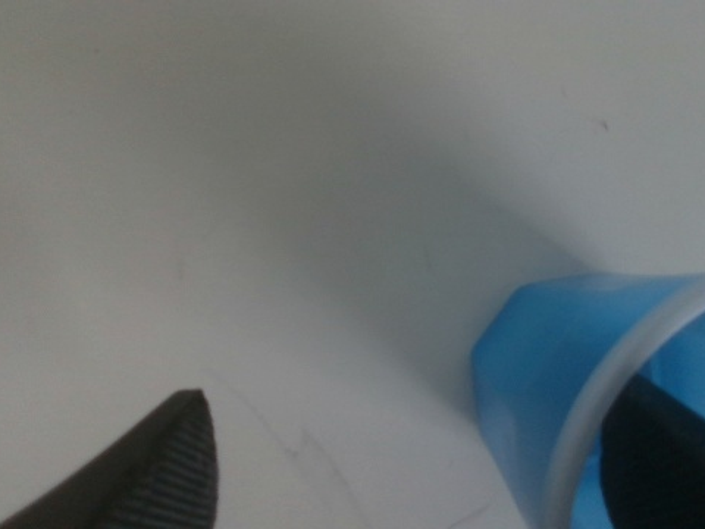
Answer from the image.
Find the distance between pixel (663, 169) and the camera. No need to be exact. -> 15 centimetres
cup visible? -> yep
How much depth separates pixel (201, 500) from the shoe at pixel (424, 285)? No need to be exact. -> can't see any shoe
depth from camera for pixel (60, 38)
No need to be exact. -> 14 centimetres
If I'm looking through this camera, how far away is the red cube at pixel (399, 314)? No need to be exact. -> no red cube visible
